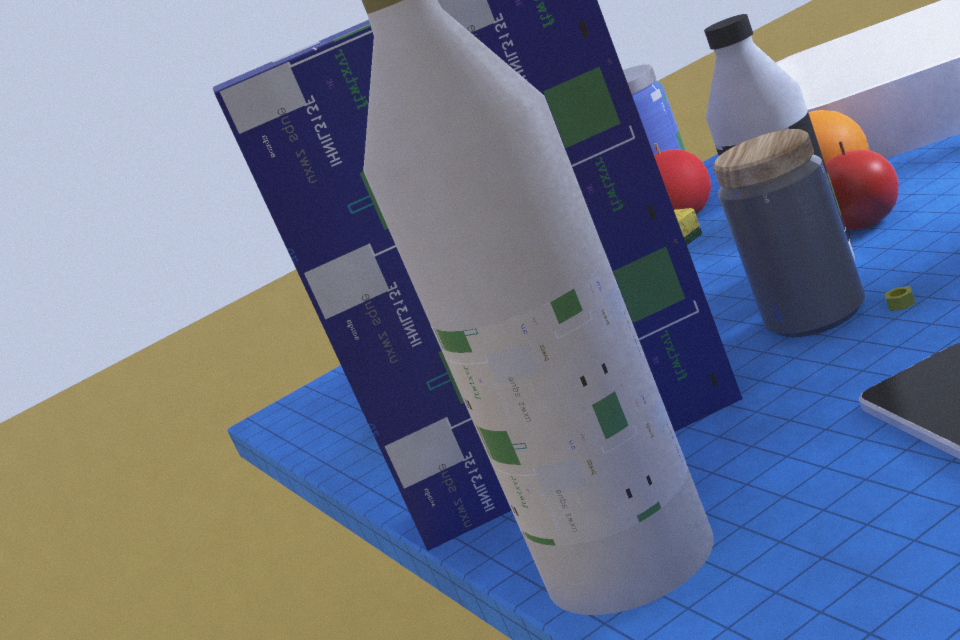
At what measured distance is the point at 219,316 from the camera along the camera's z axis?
5.219m

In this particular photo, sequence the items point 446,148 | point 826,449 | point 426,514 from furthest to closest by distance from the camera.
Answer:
1. point 426,514
2. point 826,449
3. point 446,148

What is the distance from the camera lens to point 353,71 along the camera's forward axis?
669 mm

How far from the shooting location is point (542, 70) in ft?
2.264

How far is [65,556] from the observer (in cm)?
332.9

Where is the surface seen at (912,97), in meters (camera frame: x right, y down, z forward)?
(0.357, -0.184, 1.056)

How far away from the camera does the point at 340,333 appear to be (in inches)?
27.50

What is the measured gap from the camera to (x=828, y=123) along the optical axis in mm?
992

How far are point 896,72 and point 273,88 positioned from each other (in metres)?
0.829

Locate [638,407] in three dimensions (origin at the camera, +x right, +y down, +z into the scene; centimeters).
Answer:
(7.3, 4.0, 58.5)

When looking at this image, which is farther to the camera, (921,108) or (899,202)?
(921,108)

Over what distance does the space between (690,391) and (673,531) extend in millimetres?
166

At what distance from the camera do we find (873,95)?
1059 mm

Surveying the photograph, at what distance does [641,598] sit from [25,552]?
10.517 ft

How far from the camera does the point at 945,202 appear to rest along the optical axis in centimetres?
92.9

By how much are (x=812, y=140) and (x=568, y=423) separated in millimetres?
382

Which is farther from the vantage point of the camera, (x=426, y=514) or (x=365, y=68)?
(x=426, y=514)

